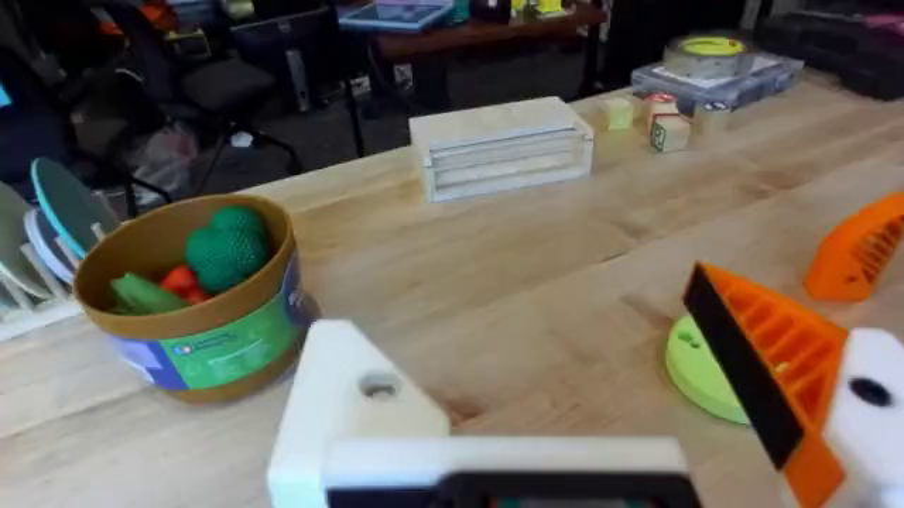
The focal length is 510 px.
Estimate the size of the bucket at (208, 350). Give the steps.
Physical span ≈ 15.4 cm
Edge pixels: (169, 206), (218, 402)
Span in the image = sqrt((218 - 169)^2 + (402 - 206)^2) = 202 px
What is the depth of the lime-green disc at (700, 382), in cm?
32.1
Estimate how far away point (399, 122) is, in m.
2.900
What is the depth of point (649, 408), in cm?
33.4
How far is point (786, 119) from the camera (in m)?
0.644
